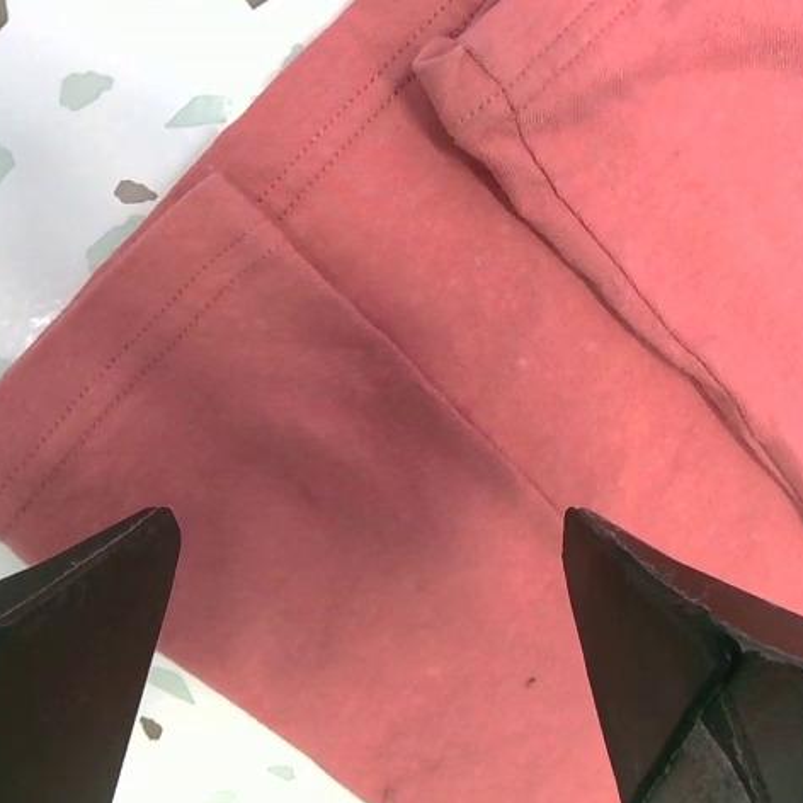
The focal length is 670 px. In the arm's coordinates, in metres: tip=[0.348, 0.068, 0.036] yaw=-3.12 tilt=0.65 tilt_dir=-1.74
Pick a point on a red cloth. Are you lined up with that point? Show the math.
Red cloth: pixel (334, 358)
Going straight down, the gripper lands at: (356, 487)
Error right in the picture ≈ -0.005 m
Error up in the picture ≈ 0.033 m
Picture right, in the arm's axes = (cos(yaw), sin(yaw)) = (cos(-3.12), sin(-3.12)) = (-1.000, -0.022)
Picture up, in the arm's axes = (-sin(yaw), cos(yaw)) = (0.022, -1.000)
Move = error right × picture right + error up × picture up = -0.005 × (-1.000, -0.022) + 0.033 × (0.022, -1.000) = (0.006, -0.033) m
New position = tip + move = (0.348, 0.068) + (0.006, -0.033) = (0.354, 0.035) m
Distance to move = √(0.006² + (-0.033)²) = 0.034 m
Lined up (within 0.02 m)? 0.034 ≥ 0.02, so no
